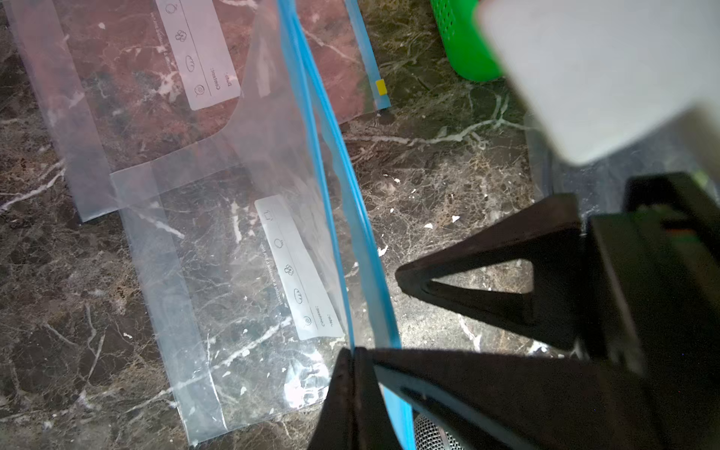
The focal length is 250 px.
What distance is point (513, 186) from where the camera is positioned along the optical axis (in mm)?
262

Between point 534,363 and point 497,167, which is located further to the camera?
point 497,167

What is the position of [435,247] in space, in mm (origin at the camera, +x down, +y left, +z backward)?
(28, -85, -260)

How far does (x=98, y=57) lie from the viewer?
0.822ft

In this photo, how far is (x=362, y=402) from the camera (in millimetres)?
68

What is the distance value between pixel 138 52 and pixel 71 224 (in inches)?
6.86

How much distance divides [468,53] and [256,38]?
204mm

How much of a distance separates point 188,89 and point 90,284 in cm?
20.8

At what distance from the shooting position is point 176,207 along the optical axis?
254mm

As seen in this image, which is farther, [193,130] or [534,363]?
[193,130]

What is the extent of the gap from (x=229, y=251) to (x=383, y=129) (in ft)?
0.64

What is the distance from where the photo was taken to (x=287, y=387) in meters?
0.26

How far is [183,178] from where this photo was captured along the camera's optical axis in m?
0.25

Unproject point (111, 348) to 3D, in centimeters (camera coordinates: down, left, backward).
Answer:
(12.4, 24.3, -25.4)

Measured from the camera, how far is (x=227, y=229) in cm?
25.5

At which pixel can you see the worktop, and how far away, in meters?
[449, 186], 0.260 meters

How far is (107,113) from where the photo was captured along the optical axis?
0.824 feet

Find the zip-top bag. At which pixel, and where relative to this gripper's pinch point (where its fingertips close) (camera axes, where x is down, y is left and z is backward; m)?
[233,250], offset (-0.020, 0.121, -0.160)
